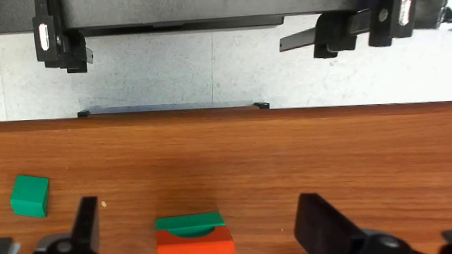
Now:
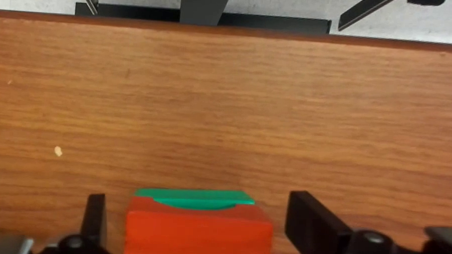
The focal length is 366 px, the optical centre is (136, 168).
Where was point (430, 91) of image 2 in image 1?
[321, 140]
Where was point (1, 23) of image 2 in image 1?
[56, 133]
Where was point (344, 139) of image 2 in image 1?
[275, 174]
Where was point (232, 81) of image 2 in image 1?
[204, 149]
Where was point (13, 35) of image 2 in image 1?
[64, 139]
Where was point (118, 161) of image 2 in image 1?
[141, 205]
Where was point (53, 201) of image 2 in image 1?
[105, 234]
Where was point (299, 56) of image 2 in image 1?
[242, 130]
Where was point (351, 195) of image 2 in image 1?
[283, 205]
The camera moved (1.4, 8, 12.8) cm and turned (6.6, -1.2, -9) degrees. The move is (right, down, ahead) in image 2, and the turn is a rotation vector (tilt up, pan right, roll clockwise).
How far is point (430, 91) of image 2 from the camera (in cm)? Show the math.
Match in image 1: (321, 140)
Lens distortion: small
Without the rotation = (321, 140) rotated by (-6.6, 1.2, 9) degrees = (330, 212)
Parallax in y = 212 - 91 = 121 px
Pixels from centre = 212 - 168 = 44 px
Depth = (focal length * move down - pixels from centre * move ahead) / parallax = (366 * 8 - 44 * 12.8) / 121 = (2928 - 563.2) / 121 = 2364.8 / 121 = 19.5 cm
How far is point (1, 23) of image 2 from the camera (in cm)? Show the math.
Match in image 1: (56, 133)
Lens distortion: small
Without the rotation = (56, 133) rotated by (-6.6, 1.2, 9) degrees = (68, 164)
Parallax in y = 164 - 23 = 141 px
Pixels from centre = 164 - 168 = -4 px
Depth = (focal length * move down - pixels from centre * move ahead) / parallax = (366 * 8 - (-4) * 12.8) / 141 = (2928 - (-51.2)) / 141 = 2979.2 / 141 = 21.1 cm
